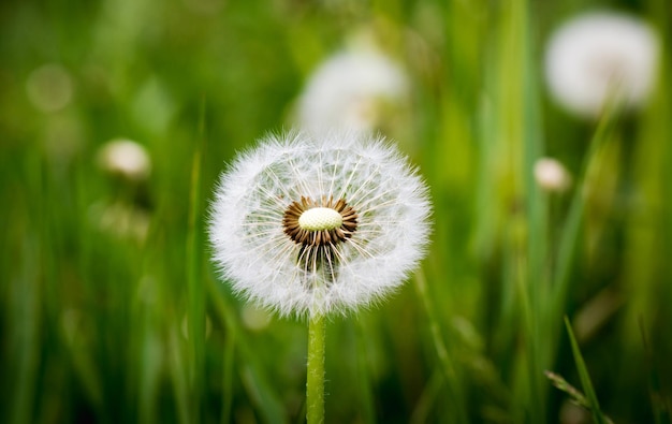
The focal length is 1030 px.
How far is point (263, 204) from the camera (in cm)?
22.6
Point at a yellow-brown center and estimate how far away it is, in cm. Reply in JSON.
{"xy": [319, 221], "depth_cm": 20.2}
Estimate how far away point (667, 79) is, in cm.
33.7
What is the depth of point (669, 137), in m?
0.33
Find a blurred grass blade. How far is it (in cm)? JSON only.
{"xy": [196, 274], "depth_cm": 23.0}
